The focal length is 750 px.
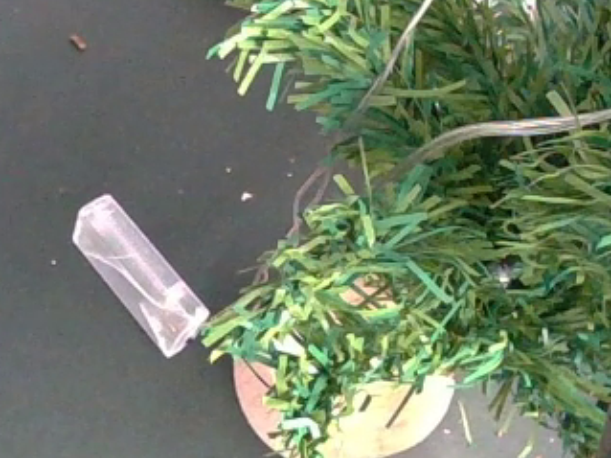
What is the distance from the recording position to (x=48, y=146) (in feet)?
1.239

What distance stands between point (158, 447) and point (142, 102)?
183mm

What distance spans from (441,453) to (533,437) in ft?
0.185

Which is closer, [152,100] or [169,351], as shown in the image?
[169,351]

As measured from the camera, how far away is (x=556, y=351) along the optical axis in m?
0.228

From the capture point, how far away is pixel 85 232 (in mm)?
347

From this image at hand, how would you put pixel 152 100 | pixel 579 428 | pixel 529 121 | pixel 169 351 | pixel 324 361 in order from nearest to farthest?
pixel 529 121 → pixel 324 361 → pixel 579 428 → pixel 169 351 → pixel 152 100

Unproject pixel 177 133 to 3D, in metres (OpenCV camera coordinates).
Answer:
(-0.071, -0.053, 0.410)

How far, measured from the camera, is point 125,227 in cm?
34.4

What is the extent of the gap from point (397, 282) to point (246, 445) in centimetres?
20.9

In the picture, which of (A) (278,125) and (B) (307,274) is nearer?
(B) (307,274)

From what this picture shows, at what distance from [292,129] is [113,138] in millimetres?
105

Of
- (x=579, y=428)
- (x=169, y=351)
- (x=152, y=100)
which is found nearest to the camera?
(x=579, y=428)

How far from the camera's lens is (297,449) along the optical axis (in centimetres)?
15.6

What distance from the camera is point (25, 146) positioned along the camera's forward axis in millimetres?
373

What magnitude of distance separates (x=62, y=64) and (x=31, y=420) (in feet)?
0.622

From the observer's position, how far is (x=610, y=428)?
9.7 centimetres

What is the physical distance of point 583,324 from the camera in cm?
21.5

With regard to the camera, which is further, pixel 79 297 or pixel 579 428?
pixel 79 297

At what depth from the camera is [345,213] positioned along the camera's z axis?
161mm

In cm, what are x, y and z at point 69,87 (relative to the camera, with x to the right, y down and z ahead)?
(-12.8, -7.7, 39.5)

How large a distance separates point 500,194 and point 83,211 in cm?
22.6

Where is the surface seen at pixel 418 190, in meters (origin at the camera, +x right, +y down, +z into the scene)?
(0.025, -0.009, 0.169)
